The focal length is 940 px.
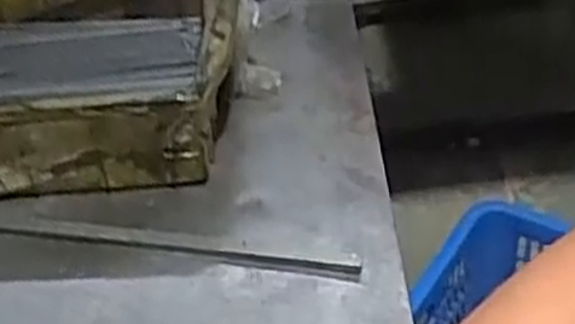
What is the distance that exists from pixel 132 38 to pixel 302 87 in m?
0.12

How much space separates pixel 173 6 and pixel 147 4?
20 mm

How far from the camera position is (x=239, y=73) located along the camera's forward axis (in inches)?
26.01

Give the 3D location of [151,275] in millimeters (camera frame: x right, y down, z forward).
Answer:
(-79, 66, 546)

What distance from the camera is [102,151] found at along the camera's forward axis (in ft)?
1.90

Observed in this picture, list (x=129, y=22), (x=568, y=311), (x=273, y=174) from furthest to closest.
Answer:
(x=129, y=22) > (x=273, y=174) > (x=568, y=311)

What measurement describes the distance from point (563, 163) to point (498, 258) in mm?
418

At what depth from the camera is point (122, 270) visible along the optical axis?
554 mm

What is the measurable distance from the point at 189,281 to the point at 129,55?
0.611 feet

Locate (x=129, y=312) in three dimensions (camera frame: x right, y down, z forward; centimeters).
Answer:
(-9.0, 8.6, 53.6)

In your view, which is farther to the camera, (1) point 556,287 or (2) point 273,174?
(2) point 273,174

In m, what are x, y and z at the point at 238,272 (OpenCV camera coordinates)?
(-0.028, 0.064, 0.545)

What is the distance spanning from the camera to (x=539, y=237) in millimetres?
1164

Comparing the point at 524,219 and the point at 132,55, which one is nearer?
the point at 132,55

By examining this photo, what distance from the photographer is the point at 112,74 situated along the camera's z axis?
2.104ft

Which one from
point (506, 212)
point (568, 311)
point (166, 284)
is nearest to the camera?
point (568, 311)

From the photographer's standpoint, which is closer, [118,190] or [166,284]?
[166,284]

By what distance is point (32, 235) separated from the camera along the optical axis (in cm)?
57.4

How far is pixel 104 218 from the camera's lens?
58.0 cm

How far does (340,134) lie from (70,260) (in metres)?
0.20

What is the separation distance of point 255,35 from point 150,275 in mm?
209

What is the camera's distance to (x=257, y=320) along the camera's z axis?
52.1cm

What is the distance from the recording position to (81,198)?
1.947 ft
